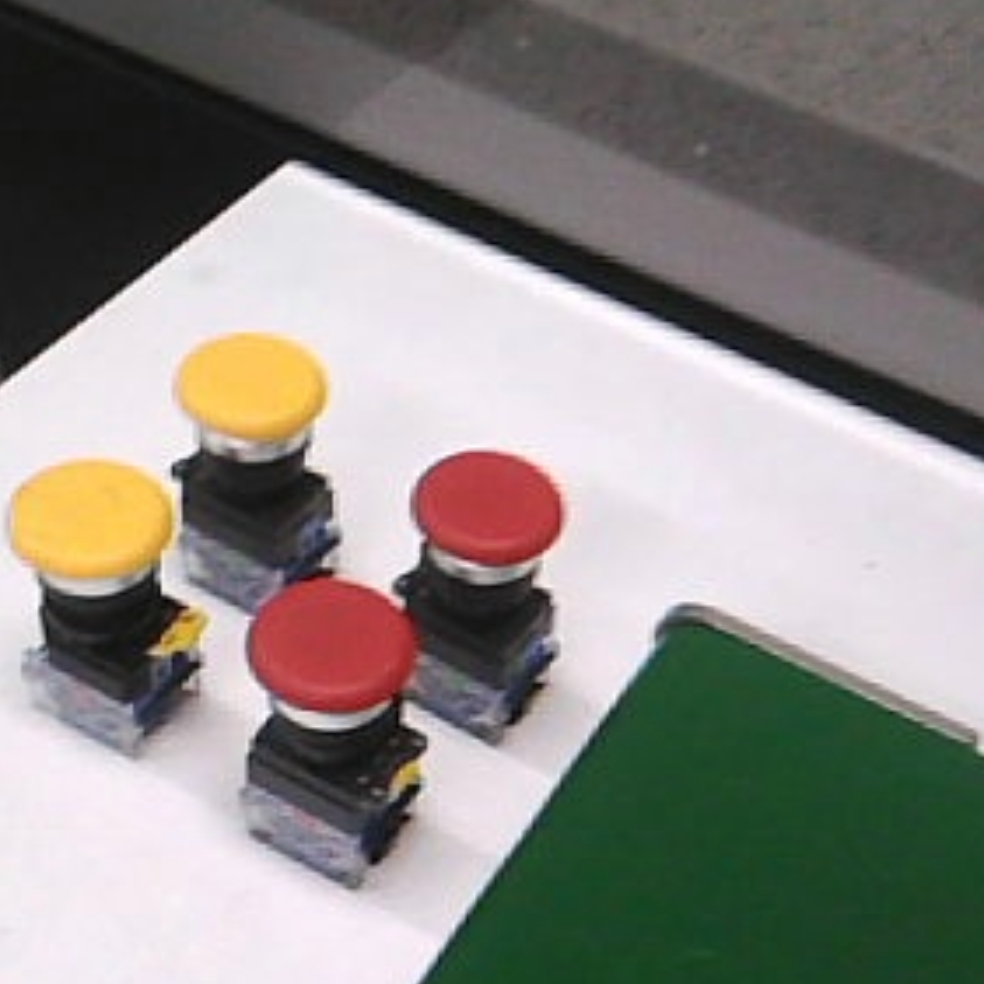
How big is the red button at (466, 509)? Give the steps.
Actual size ~ 3.6 cm
Edges: (414, 509), (562, 509)
Apparent size = 562 - 414 = 148 px
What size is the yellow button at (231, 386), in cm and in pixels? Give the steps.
Actual size ~ 3.7 cm
Edges: (176, 386), (327, 386)
Apparent size = 327 - 176 = 151 px
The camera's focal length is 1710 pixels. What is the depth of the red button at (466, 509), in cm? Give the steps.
Depth = focal length * actual size / apparent size = 1710 * 3.6 / 148 = 41.6 cm
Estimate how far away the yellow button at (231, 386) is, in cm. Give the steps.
Depth = focal length * actual size / apparent size = 1710 * 3.7 / 151 = 41.9 cm
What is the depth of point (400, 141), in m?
0.609
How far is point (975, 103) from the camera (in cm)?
52.4
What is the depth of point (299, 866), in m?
0.435
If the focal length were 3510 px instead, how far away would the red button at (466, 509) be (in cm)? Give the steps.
Depth = focal length * actual size / apparent size = 3510 * 3.6 / 148 = 85.4 cm
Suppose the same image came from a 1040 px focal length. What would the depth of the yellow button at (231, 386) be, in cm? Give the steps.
Depth = focal length * actual size / apparent size = 1040 * 3.7 / 151 = 25.5 cm
